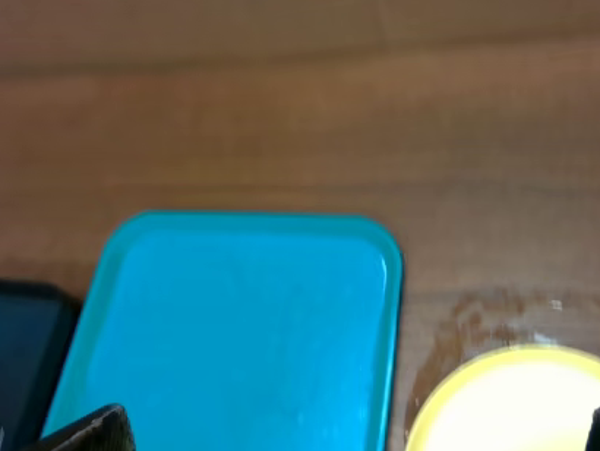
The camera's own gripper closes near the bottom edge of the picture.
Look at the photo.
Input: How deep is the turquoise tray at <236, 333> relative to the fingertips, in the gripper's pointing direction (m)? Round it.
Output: 0.28
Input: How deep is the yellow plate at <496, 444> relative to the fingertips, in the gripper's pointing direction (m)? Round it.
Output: 0.18
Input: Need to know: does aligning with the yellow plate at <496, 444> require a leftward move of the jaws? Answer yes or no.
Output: No
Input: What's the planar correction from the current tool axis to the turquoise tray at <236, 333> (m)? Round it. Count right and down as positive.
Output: [-0.11, 0.17]
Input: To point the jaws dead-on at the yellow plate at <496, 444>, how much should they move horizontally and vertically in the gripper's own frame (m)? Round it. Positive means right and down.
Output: [0.10, 0.19]
